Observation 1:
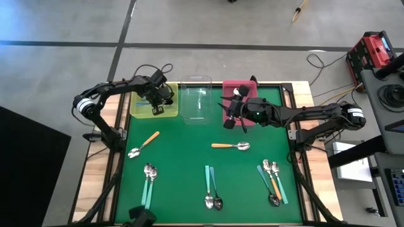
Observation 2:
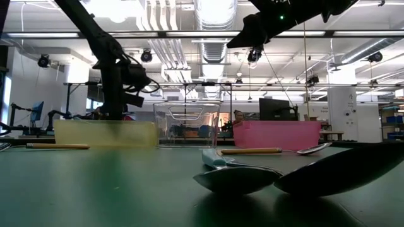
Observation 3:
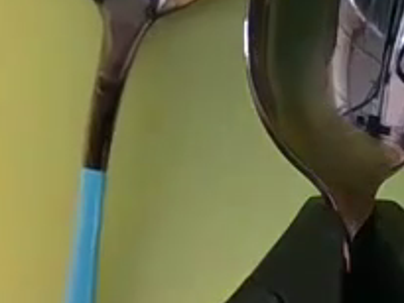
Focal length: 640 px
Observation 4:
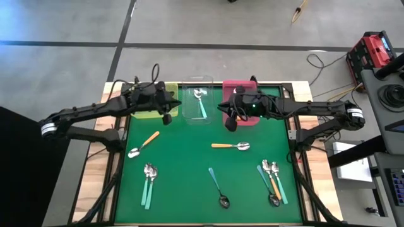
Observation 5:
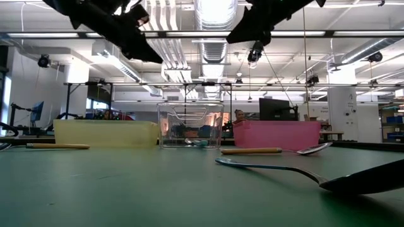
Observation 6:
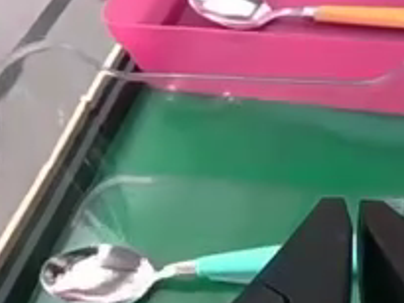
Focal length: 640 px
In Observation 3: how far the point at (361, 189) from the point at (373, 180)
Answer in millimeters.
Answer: around 2 mm
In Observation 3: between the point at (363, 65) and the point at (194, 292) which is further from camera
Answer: the point at (194, 292)
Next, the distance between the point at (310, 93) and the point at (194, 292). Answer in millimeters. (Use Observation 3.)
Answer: around 54 mm
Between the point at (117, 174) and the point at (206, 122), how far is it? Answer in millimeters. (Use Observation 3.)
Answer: around 20 mm
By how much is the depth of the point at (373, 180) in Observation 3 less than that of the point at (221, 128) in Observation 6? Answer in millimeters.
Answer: 321 mm
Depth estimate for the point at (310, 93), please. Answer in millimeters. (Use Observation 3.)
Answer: around 91 mm
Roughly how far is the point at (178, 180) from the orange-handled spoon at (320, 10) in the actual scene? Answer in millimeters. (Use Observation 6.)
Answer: around 162 mm
